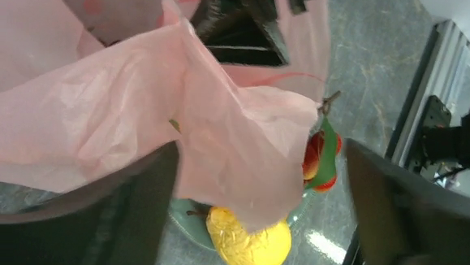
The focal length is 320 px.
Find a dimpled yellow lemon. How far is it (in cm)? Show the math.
Location: (256, 253)
Opposite edges: (210, 236), (288, 252)
Apparent span = √((288 - 210)² + (252 - 236)²) = 80 px
Physical span ≈ 7.9 cm
Distance from the camera = focal length · physical span / apparent span = 320 · 7.9 / 80 = 31.6 cm
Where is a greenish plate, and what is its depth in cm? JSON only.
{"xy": [191, 224], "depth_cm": 33.2}
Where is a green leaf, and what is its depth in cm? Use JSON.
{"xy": [327, 171], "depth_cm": 32.8}
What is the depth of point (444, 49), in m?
0.66
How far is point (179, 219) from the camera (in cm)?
32.7
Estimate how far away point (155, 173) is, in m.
0.12
